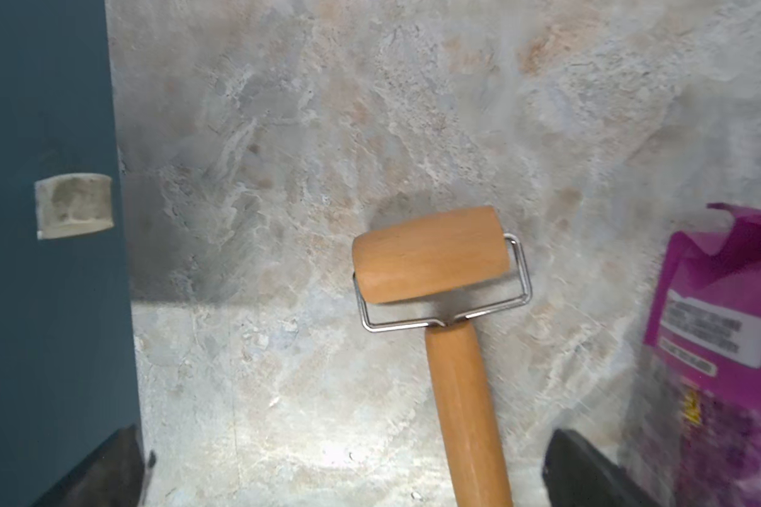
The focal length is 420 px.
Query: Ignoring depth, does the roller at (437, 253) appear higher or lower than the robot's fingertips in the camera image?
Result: higher
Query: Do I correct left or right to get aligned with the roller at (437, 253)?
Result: right
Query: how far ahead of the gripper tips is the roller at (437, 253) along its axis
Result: 0.079 m
